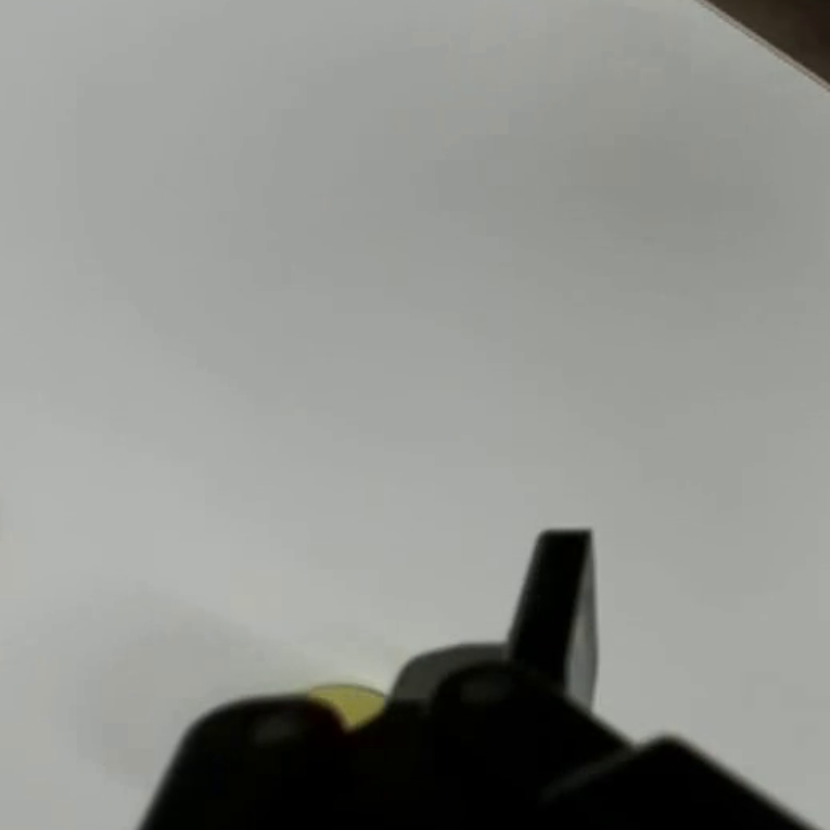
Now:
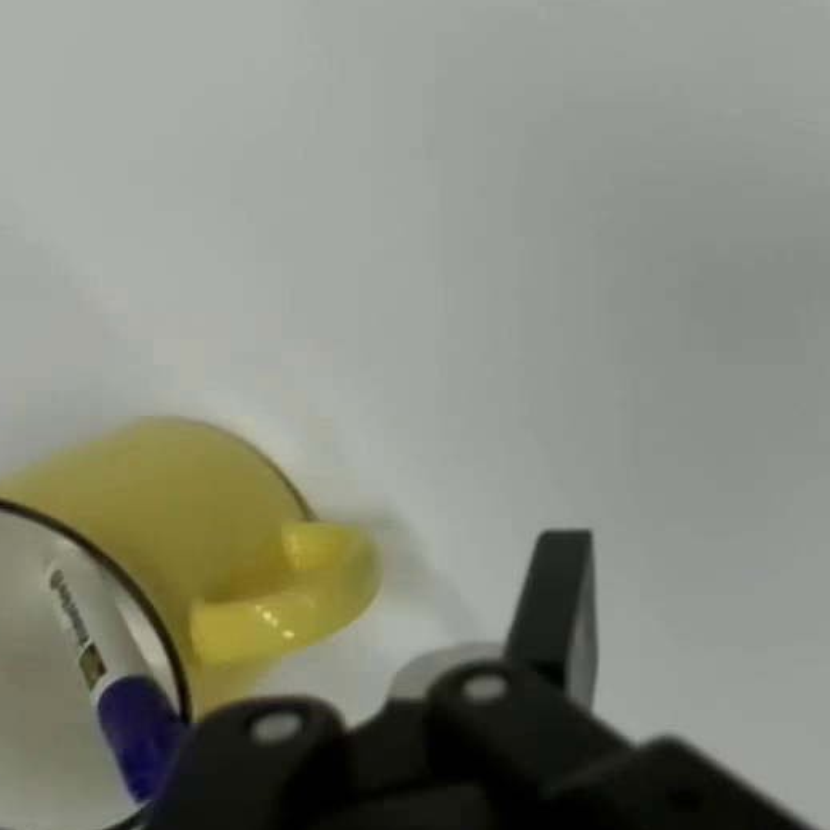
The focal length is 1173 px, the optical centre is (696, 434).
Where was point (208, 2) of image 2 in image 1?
[259, 432]
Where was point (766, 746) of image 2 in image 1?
[760, 763]
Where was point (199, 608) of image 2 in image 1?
hidden
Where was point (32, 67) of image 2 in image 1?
[156, 505]
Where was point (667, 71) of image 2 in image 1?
[557, 385]
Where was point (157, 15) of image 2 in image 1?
[228, 449]
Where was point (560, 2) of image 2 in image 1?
[479, 366]
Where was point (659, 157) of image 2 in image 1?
[569, 434]
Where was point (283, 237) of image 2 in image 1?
[349, 555]
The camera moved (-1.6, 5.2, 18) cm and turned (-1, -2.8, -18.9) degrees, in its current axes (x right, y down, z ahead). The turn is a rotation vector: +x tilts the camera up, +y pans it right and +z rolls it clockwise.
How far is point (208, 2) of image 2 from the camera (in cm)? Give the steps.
In image 1: (259, 432)
Lens distortion: small
Corrected for the turn = (259, 432) rotated by (1, 2.8, 18.9) degrees = (349, 282)
Shift in y = 282 - 2 = 280 px
Pixels from centre = 282 - 434 = -152 px
Depth = (focal length * move down - pixels from centre * move ahead) / shift = (1173 * 5.2 - (-152) * 18) / 280 = (6099.6 - (-2736)) / 280 = 8835.6 / 280 = 31.6 cm
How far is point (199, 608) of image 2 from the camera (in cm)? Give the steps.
In image 1: hidden, so can't triangulate
Depth ~ 28.3 cm
